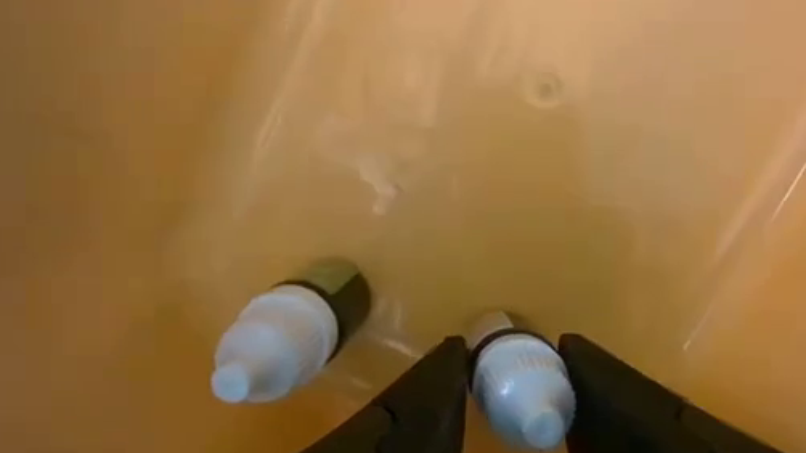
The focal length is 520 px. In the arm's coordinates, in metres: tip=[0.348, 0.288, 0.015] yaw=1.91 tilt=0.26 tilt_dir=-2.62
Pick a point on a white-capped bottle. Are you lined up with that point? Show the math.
White-capped bottle: at (521, 394)
Where the gripper would land: (515, 354)
Gap right in the image ≈ -0.001 m
Gap up in the image ≈ 0.000 m
Image right, in the arm's axes = (cos(yaw), sin(yaw)) = (cos(1.91), sin(1.91)) = (-0.333, 0.943)
Image up, in the arm's axes = (-sin(yaw), cos(yaw)) = (-0.943, -0.333)
Move = gap right × image right + gap up × image up = -0.001 × (-0.333, 0.943) + 0.000 × (-0.943, -0.333) = (0.000, -0.001) m
Goal = tip + move = (0.348, 0.288) + (0.000, -0.001) = (0.348, 0.287) m
Length of the move = √(0.000² + (-0.001)²) = 0.001 m
Lined up (within 0.02 m)? 0.001 < 0.02, so yes
